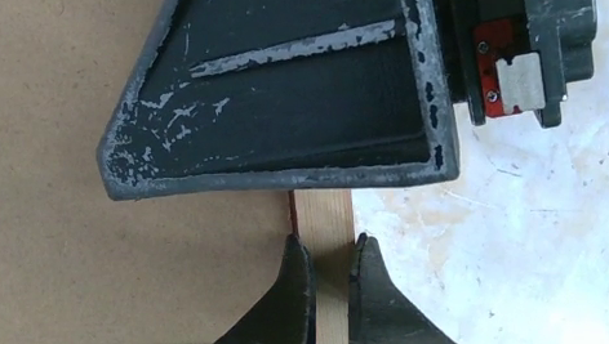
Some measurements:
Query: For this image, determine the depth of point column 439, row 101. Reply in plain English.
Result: Roughly 8.7 cm from the viewpoint.
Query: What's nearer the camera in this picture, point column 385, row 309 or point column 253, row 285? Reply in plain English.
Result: Going with point column 385, row 309.
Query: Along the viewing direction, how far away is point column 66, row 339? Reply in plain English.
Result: About 20.6 cm.
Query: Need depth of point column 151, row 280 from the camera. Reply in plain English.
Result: It's 20.9 cm away.
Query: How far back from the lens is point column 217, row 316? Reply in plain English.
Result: Approximately 21.7 cm.
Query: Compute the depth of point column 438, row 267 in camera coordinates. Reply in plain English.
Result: About 24.0 cm.
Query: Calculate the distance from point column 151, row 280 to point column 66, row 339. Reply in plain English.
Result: Roughly 3.6 cm.
